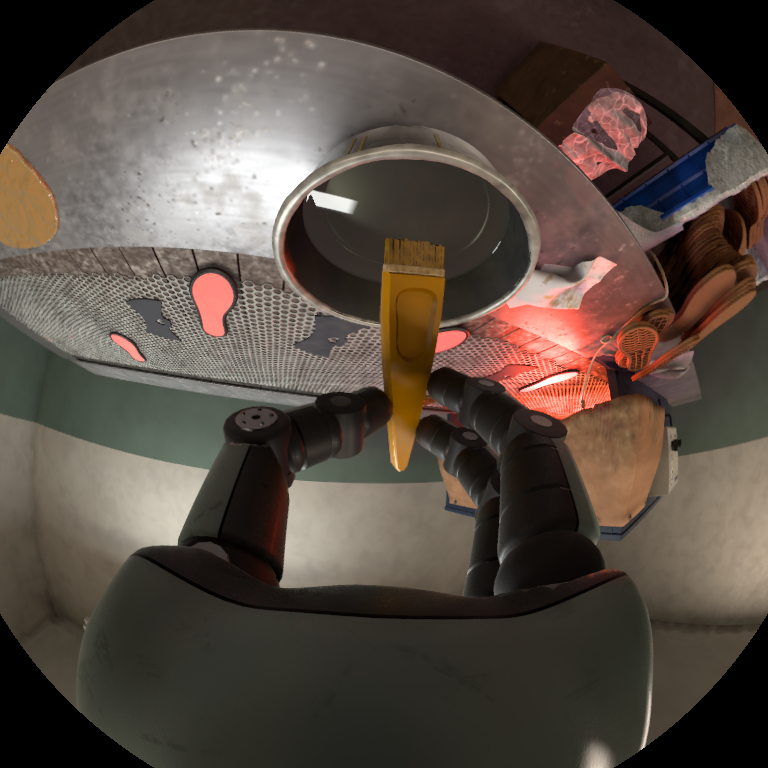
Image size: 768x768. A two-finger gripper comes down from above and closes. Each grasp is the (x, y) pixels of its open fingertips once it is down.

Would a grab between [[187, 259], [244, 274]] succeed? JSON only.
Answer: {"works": false, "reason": "slips"}

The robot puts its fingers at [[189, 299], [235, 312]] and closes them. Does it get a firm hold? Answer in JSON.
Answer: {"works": true}

